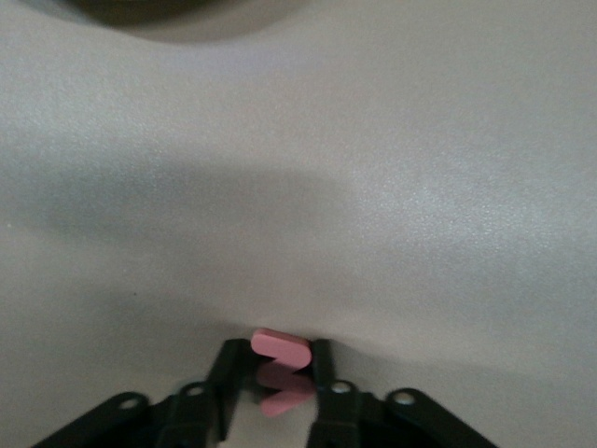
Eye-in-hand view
Is the gap between the camera and the red letter at pixel (281, 348) smaller than 0.08 m? Write 1 for yes and 0 for no.

0

depth of the spot at (561, 226)

~0.153 m.

Depth to the spot at (76, 201), please.

~0.155 m.

